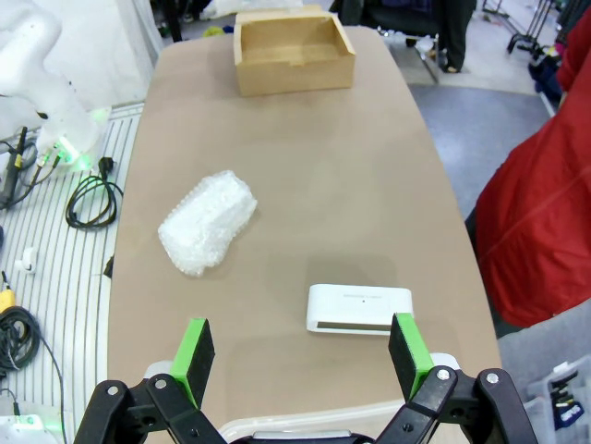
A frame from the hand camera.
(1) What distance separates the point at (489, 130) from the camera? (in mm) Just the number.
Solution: 1946
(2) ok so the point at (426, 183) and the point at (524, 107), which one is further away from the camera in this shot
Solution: point at (524, 107)
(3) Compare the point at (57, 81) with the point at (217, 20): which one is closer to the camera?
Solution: point at (57, 81)
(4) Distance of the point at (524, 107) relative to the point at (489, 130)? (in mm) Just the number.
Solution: 584
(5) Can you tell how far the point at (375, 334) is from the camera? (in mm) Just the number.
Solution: 453
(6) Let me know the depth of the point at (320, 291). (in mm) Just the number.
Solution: 412
